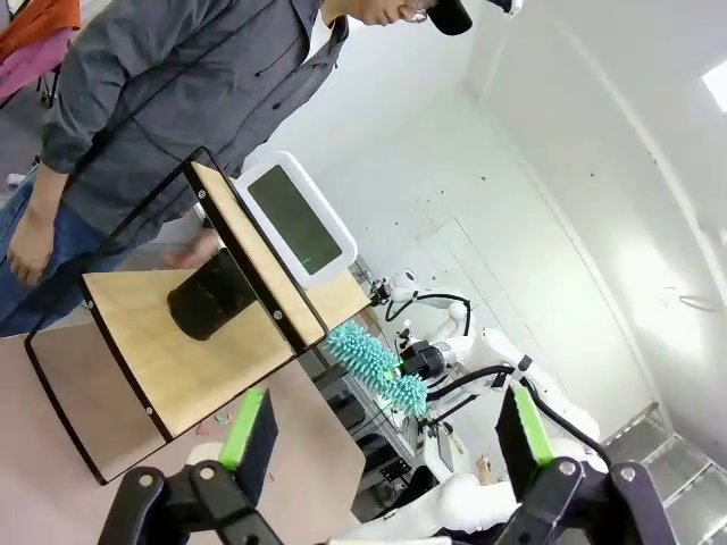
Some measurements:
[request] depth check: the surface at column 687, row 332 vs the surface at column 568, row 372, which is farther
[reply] The surface at column 568, row 372
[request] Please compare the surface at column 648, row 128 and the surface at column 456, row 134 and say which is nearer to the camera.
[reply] The surface at column 648, row 128
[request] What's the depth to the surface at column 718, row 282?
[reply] About 1.70 meters
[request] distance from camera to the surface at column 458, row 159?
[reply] About 3.46 meters
